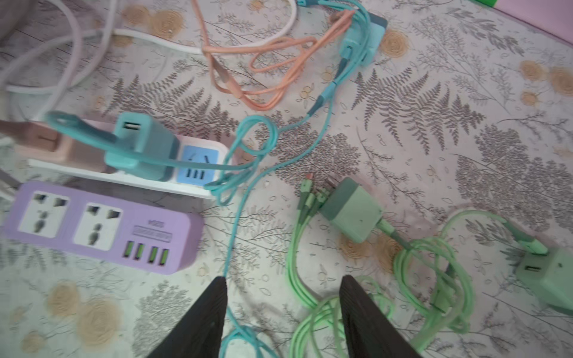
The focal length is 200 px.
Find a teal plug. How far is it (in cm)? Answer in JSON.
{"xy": [145, 148], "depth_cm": 14.9}
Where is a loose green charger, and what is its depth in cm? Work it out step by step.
Pixel: (350, 210)
Opposite edges: (338, 227), (368, 193)
Size in pixels = sqrt((368 - 338)^2 + (227 - 193)^2) = 45 px
Real size ≈ 4.1 cm
Depth = focal length * real size / size in pixels = 200 * 4.1 / 45 = 18.2 cm
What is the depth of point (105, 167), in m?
0.172
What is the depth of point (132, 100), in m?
0.233
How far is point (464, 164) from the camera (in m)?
0.225
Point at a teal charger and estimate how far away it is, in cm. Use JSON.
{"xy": [369, 33], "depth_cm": 22.4}
